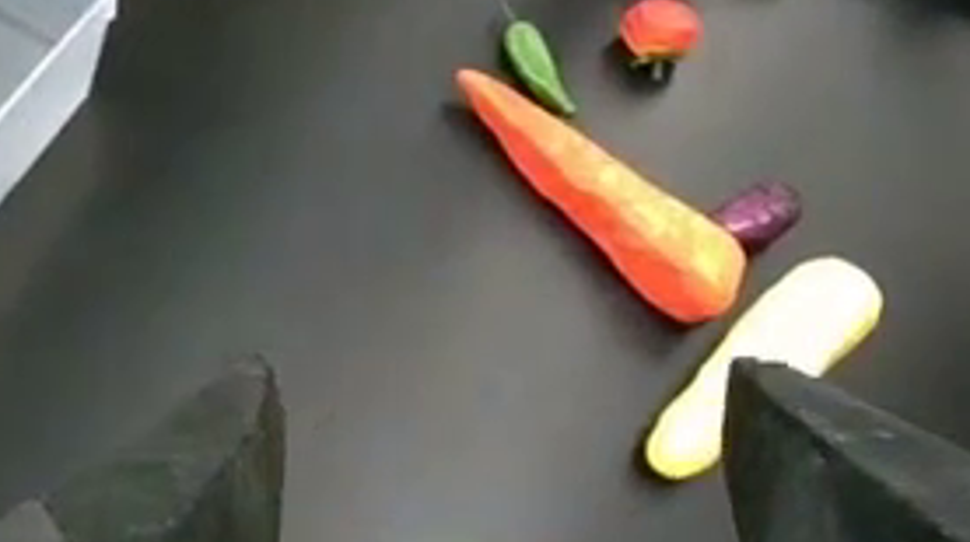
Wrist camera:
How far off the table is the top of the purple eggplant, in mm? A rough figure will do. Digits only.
23
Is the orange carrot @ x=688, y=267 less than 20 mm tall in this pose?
No
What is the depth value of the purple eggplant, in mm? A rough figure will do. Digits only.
480
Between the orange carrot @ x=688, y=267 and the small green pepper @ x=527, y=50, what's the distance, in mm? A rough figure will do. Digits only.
124
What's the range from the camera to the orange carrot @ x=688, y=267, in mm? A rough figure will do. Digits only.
443
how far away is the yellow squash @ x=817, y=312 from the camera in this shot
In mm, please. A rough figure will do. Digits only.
442
